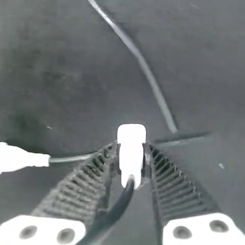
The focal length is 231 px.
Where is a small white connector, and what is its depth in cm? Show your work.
Pixel: (132, 141)
Edge pixels: (118, 155), (143, 156)
Apparent size = √((143 − 118)² + (156 − 155)²) = 25 px
Actual size ≈ 1.3 cm
Distance from the camera = focal length × actual size ÷ apparent size = 231 × 1.3 ÷ 25 = 12.0 cm
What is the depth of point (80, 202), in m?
0.09
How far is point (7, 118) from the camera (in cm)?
18.1
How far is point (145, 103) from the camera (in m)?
0.18
